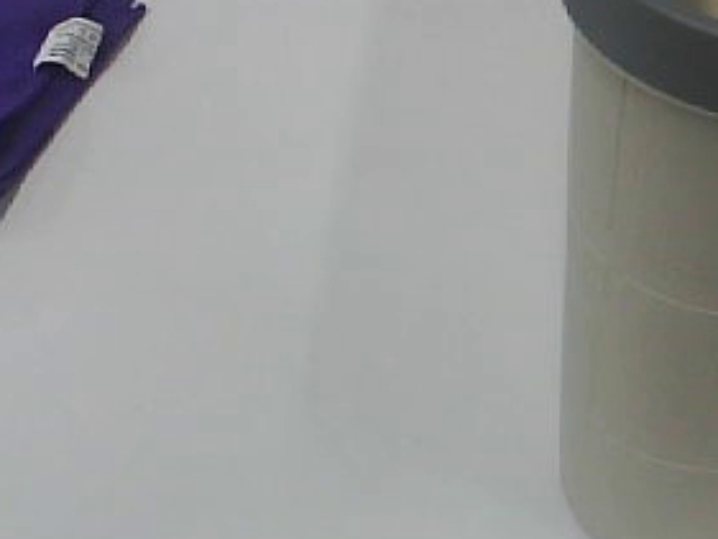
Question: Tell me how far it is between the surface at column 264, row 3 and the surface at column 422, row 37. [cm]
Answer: ~7.9 centimeters.

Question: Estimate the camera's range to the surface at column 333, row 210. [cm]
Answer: ~51.7 centimeters.

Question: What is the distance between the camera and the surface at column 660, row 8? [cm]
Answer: ~24.3 centimeters.

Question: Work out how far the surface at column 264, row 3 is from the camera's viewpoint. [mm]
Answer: ~613 millimeters.

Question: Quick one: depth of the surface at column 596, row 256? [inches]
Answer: ~12.4 inches.

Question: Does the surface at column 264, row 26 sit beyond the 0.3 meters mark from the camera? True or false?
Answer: True.

